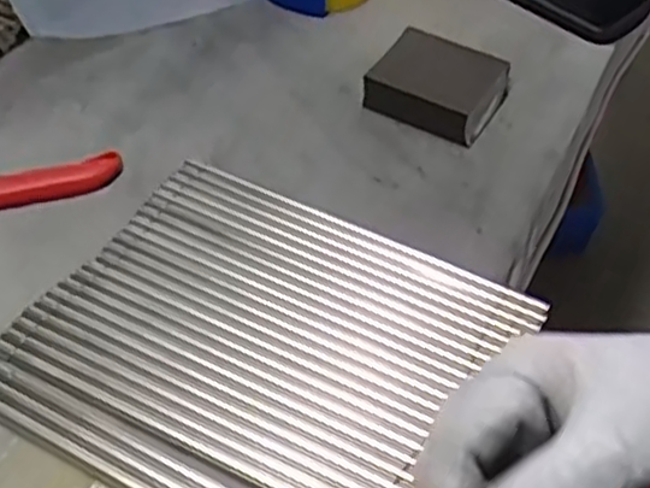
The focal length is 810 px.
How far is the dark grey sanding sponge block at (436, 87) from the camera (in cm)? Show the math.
Edge pixels: (376, 62), (497, 110)
Real size ≈ 8.7 cm
Size in pixels = √((497 - 376)² + (110 - 62)²) = 130 px
Distance from the camera = focal length × real size / size in pixels = 810 × 8.7 / 130 = 54.2 cm
